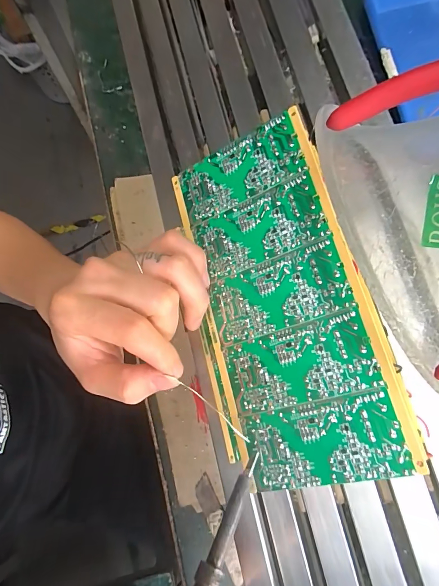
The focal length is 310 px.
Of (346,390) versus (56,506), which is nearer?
(346,390)

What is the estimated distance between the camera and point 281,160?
20.1 cm

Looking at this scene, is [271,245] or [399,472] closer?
[399,472]

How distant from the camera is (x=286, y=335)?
18.2 cm

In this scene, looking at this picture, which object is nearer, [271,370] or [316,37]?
[271,370]

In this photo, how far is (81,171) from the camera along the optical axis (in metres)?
1.458

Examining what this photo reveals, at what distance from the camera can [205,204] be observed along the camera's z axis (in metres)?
0.222

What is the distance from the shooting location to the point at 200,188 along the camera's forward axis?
0.741 ft

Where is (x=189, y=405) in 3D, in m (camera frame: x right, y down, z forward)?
(-0.031, 0.118, 0.319)

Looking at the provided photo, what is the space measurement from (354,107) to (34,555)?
1.338 metres

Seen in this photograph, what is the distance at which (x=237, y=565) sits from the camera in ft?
0.920

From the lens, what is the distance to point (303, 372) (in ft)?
0.574

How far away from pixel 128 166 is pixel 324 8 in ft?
0.852

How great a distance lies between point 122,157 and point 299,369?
0.355 m

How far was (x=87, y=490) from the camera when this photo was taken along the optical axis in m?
0.421

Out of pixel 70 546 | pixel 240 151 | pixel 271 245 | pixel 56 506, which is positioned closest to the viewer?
pixel 271 245

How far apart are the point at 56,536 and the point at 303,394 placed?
1.239 metres

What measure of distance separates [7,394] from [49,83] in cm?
145.2

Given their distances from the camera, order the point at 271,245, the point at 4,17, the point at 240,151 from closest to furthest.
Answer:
the point at 271,245, the point at 240,151, the point at 4,17

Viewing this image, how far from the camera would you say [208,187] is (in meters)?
0.223

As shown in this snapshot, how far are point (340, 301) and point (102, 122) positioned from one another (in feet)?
1.314

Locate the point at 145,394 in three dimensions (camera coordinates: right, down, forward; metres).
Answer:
(-0.043, 0.060, 0.180)

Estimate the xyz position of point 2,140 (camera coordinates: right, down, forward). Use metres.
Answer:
(-0.952, -0.664, 1.470)
